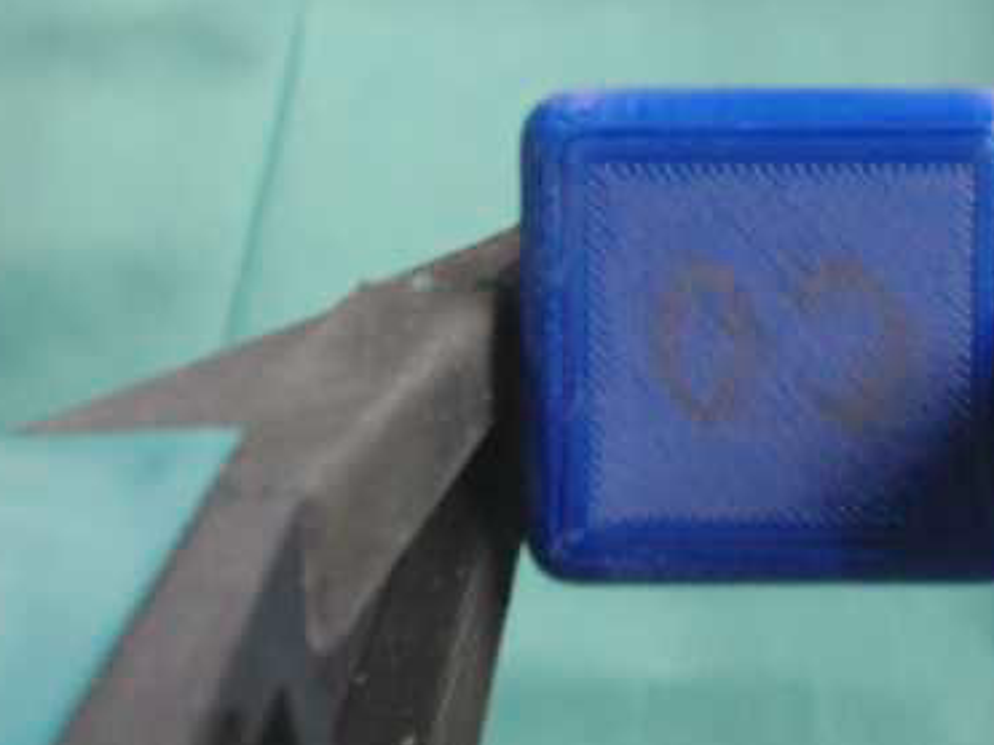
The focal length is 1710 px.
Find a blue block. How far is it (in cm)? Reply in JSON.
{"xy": [781, 285], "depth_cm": 13.7}
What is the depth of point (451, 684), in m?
0.132
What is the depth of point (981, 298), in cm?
13.7
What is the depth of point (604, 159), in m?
0.137
